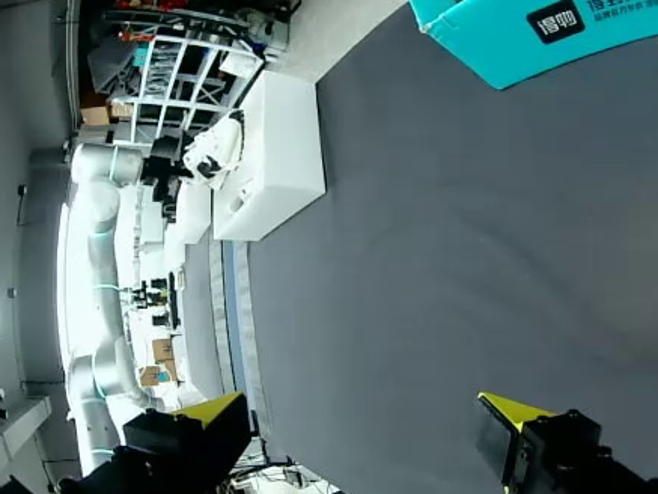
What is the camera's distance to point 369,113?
548 millimetres

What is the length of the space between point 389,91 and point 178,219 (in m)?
1.581

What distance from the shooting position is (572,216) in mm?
263

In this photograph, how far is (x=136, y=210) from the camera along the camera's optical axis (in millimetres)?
3584

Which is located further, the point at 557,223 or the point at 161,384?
the point at 161,384

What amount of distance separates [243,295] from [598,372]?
1.031m

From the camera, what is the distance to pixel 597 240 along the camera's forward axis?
238 millimetres

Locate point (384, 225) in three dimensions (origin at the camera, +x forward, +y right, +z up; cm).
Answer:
(50.7, 9.0, 3.6)

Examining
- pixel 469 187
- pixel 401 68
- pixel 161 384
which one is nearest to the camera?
pixel 469 187

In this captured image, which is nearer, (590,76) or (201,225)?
(590,76)

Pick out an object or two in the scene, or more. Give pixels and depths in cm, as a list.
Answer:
- shoebox [274,161]: 59.1 cm

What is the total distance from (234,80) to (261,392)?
4.277m

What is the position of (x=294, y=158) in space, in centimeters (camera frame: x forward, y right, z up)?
(62.2, -7.2, 17.9)

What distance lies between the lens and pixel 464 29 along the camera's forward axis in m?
0.242

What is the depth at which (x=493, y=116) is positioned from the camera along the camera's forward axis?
346 mm

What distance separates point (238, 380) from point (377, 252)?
38.89 inches

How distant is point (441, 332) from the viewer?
40.3cm

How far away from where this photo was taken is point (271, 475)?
195.0 cm
